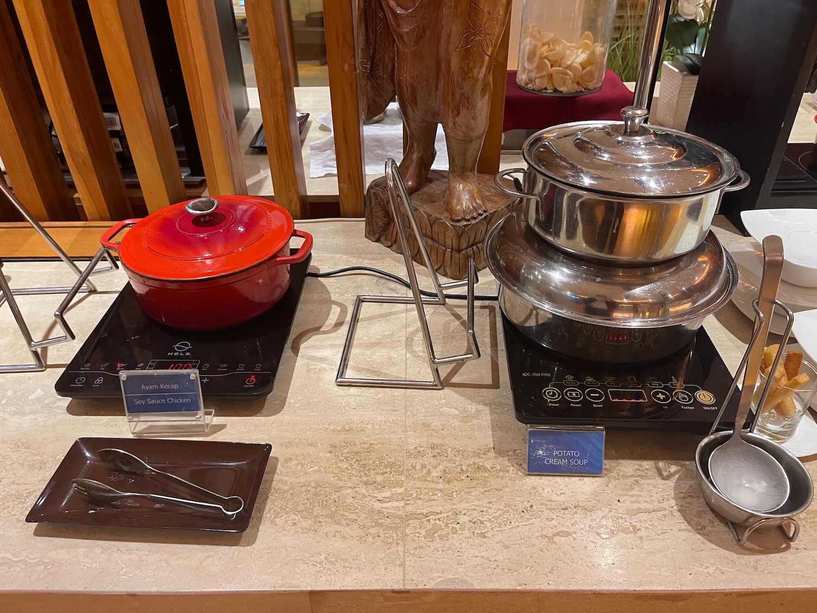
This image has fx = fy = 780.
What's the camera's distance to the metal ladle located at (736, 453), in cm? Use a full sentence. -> The z-distance from the camera to the metal ladle located at (736, 453) is 93.3 centimeters.
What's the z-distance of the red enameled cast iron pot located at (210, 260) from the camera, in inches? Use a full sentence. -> In camera coordinates, the red enameled cast iron pot located at (210, 260) has a depth of 42.1 inches.
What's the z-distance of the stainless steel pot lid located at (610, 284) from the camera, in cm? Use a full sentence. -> In this image, the depth of the stainless steel pot lid located at (610, 284) is roughly 95.8 centimeters.
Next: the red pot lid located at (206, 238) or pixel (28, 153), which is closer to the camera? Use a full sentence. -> Measured from the camera, the closer of the red pot lid located at (206, 238) and pixel (28, 153) is the red pot lid located at (206, 238).
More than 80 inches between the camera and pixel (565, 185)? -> no
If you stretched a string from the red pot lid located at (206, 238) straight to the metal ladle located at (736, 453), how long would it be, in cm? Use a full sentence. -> The distance separating the red pot lid located at (206, 238) and the metal ladle located at (736, 453) is roughly 74.1 centimeters.
